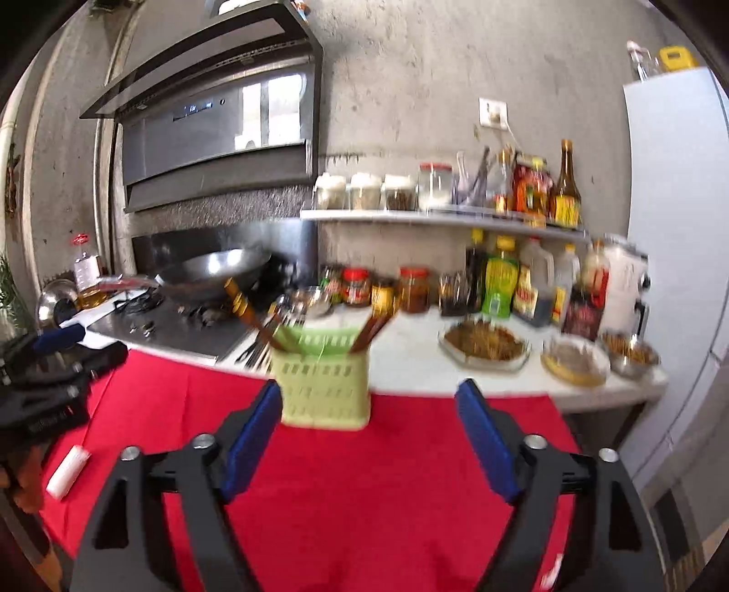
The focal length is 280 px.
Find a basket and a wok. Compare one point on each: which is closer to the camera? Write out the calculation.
Basket: at (325, 385), depth ~ 37.6 cm
Wok: at (206, 270), depth ~ 80.9 cm
Depths: 37.6 < 80.9
Answer: basket
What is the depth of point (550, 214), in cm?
61.8
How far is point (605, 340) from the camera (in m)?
0.544
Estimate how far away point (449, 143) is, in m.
0.677
